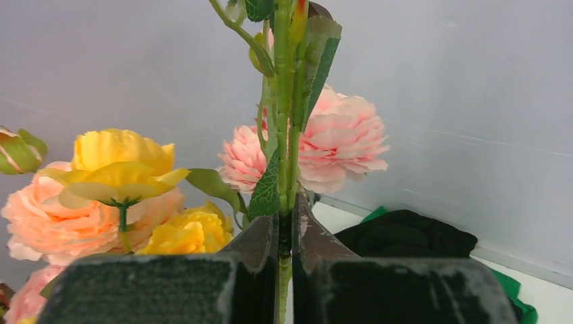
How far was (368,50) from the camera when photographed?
41.3cm

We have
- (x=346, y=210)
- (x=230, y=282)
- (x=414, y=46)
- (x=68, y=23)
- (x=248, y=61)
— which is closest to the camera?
(x=230, y=282)

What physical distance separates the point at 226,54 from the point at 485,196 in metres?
0.46

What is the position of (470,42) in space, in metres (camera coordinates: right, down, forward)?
(0.213, -0.143, 0.343)

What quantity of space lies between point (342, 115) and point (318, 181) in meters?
0.04

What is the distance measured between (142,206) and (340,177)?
127 mm

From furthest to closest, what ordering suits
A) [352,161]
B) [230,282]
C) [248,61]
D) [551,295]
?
[551,295]
[248,61]
[352,161]
[230,282]

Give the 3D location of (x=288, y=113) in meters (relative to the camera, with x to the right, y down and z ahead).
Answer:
(-0.001, -0.018, 0.105)

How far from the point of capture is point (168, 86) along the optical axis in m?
0.32

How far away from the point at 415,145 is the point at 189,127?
0.35 m

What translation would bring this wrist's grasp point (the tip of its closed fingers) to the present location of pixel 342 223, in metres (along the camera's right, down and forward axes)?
(0.111, 0.110, 0.475)

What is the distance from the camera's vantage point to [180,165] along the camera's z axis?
36.2 centimetres

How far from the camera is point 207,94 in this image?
370 mm

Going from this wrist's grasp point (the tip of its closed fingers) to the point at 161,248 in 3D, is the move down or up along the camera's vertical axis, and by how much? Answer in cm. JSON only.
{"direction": "down", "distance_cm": 2.7}

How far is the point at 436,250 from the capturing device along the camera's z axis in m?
0.46

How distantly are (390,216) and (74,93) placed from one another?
1.643 ft

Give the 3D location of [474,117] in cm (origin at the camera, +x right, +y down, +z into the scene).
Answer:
(25.1, -6.2, 39.7)

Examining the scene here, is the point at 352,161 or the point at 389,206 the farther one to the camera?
the point at 389,206

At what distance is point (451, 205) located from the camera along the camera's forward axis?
0.52 meters

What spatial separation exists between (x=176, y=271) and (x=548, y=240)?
0.62m

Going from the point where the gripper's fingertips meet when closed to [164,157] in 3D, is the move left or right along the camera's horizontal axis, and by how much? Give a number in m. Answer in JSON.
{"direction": "left", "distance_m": 0.080}

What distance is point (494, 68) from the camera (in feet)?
1.14

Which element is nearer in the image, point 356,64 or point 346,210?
point 356,64

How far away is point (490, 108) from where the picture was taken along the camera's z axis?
0.38 meters

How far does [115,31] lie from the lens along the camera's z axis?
25.8 cm

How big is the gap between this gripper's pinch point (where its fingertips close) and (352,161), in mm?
45
